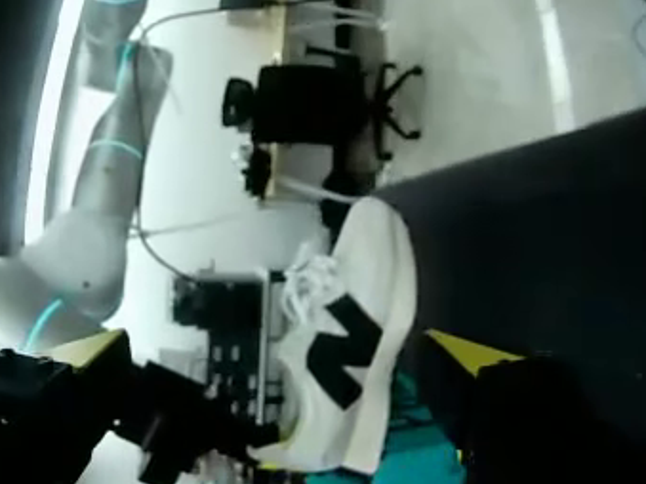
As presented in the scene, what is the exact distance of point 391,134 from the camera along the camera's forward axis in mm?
2530

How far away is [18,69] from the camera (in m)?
2.33

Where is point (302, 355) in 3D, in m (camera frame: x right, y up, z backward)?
(-0.018, -0.107, -0.370)

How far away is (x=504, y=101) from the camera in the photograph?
4.901 feet

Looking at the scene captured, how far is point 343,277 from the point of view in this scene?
0.40m

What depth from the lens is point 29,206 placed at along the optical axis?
2278 millimetres

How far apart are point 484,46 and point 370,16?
137.8 cm

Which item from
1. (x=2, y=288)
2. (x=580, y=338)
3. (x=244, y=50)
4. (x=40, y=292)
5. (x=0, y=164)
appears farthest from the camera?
(x=244, y=50)

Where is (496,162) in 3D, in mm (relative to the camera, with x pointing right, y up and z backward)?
(245, 103, -520)

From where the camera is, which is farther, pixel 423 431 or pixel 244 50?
pixel 244 50

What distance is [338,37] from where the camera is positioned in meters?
3.42

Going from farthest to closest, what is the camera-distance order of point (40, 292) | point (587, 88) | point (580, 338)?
point (587, 88) > point (580, 338) > point (40, 292)

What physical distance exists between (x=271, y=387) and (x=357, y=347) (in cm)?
311.9

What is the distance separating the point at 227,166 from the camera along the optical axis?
121.99 inches

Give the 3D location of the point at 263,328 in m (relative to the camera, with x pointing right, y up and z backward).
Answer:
(-0.393, -0.599, -2.696)

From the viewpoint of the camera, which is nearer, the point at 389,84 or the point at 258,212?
the point at 389,84

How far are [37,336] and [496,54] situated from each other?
71.22 inches

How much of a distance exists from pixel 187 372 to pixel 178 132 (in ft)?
6.14

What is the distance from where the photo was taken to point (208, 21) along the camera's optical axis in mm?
3001

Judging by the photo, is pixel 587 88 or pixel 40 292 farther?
pixel 587 88

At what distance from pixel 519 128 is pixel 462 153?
0.41m

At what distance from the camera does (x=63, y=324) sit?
293 mm

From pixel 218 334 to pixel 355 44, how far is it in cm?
259.2
